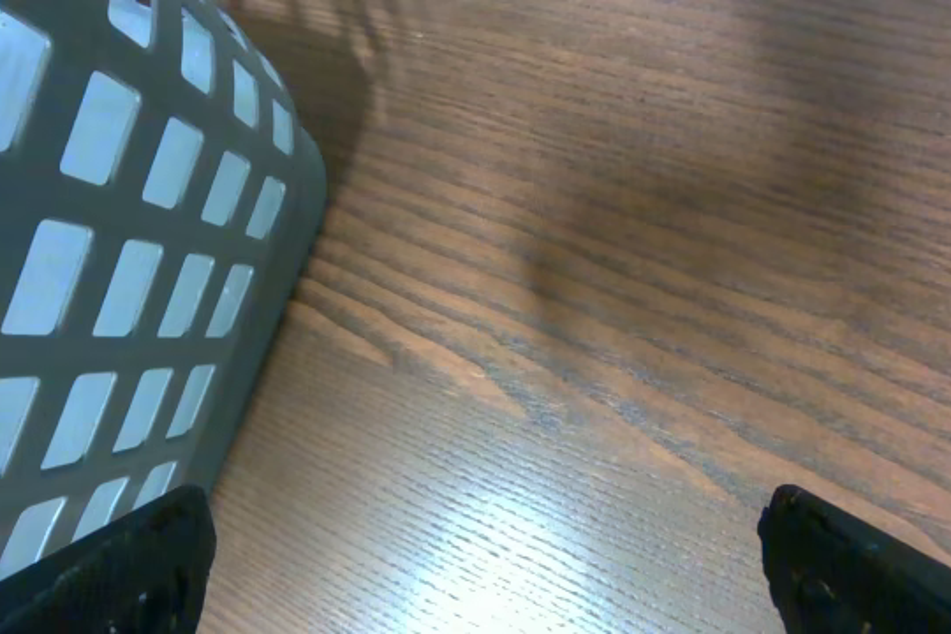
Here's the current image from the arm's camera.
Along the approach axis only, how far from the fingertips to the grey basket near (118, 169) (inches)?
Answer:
~2.3 in
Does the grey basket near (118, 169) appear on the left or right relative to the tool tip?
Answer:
left
